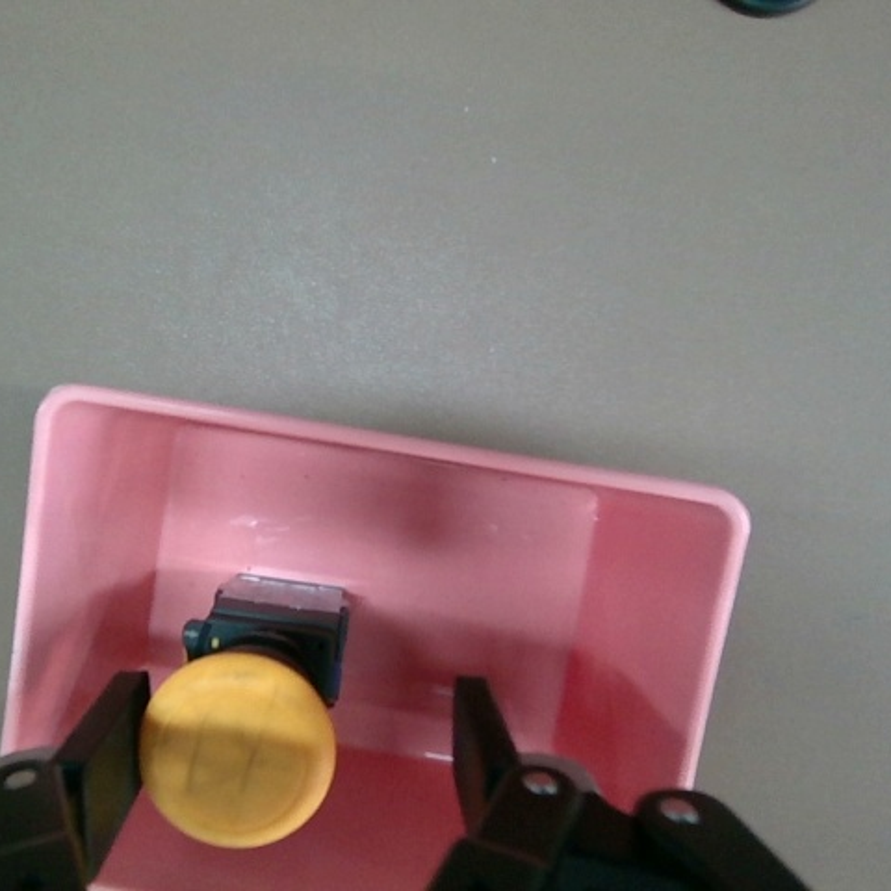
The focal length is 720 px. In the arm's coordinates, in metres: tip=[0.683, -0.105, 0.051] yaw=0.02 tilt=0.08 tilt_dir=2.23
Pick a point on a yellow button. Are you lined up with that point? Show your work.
Yellow button: at (238, 748)
Where the gripper would land: (306, 709)
Offset right in the picture ≈ -0.010 m
Offset up in the picture ≈ 0.002 m
Picture right, in the arm's axes = (cos(yaw), sin(yaw)) = (cos(0.02), sin(0.02)) = (1.000, 0.020)
Picture up, in the arm's axes = (-sin(yaw), cos(yaw)) = (-0.020, 1.000)
Move = offset right × picture right + offset up × picture up = -0.010 × (1.000, 0.020) + 0.002 × (-0.020, 1.000) = (-0.010, 0.002) m
Target = tip + move = (0.683, -0.105) + (-0.010, 0.002) = (0.673, -0.103) m
Distance to move = √((-0.010)² + 0.002²) = 0.010 m
Lined up (within 0.02 m)? 0.010 < 0.02, so yes
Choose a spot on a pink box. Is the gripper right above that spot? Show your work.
Pink box: at (646, 596)
Where the gripper would land: (306, 709)
Offset right in the picture ≈ 0.083 m
Offset up in the picture ≈ 0.020 m
Picture right, in the arm's axes = (cos(yaw), sin(yaw)) = (cos(0.02), sin(0.02)) = (1.000, 0.020)
Picture up, in the arm's axes = (-sin(yaw), cos(yaw)) = (-0.020, 1.000)
Move = offset right × picture right + offset up × picture up = 0.083 × (1.000, 0.020) + 0.020 × (-0.020, 1.000) = (0.083, 0.022) m
Target = tip + move = (0.683, -0.105) + (0.083, 0.022) = (0.766, -0.083) m
Distance to move = √(0.083² + 0.022²) = 0.086 m
Lined up (within 0.02 m)? 0.086 ≥ 0.02, so no
